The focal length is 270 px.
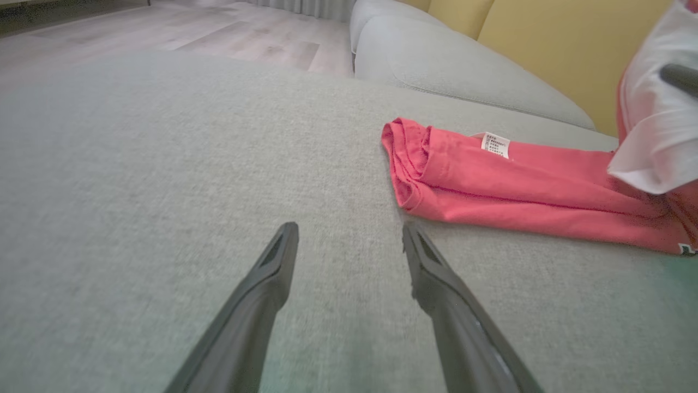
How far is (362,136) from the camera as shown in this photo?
9.13 inches

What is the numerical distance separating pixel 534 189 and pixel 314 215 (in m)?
0.157

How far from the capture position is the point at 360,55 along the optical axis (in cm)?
115.0

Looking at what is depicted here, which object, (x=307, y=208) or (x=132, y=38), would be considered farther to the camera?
(x=132, y=38)

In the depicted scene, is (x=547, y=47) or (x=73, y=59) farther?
(x=73, y=59)

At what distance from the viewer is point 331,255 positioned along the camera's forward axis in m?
0.146

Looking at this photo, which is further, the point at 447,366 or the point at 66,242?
the point at 66,242

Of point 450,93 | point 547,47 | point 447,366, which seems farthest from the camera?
point 547,47

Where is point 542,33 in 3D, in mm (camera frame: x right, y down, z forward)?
(695, -631, 924)

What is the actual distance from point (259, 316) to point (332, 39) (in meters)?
2.633

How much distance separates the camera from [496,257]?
0.163m

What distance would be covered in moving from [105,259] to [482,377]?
0.523 ft

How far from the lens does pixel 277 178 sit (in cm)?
17.8

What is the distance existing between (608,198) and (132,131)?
0.357m

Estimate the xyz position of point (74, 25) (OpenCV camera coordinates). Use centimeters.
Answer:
(-158.5, -105.7, 142.9)

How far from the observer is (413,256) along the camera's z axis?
0.306 ft

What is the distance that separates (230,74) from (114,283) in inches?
10.49

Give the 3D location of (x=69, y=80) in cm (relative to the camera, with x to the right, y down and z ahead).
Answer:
(-27.2, -12.5, 24.4)

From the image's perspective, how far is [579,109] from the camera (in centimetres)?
66.0

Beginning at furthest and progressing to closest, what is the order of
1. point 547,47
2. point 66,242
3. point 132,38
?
point 132,38 → point 547,47 → point 66,242

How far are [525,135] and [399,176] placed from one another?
215mm

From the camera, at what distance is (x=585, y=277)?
0.165 m

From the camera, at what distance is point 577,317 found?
0.146m
